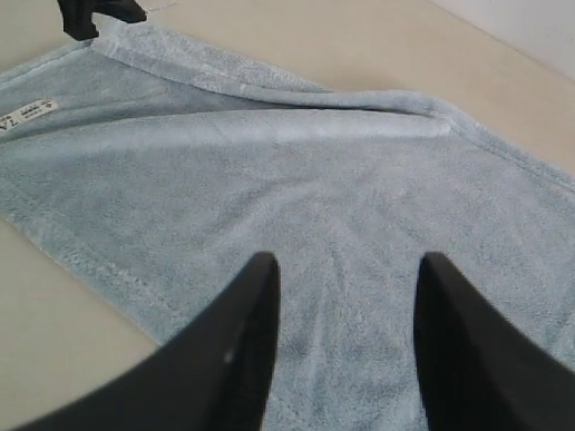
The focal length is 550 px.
The fingertips would draw level with the towel near x=164, y=156 after a forward move of 36.6 centimetres.
Relative to the end effector, the towel near x=164, y=156 falls on the left.
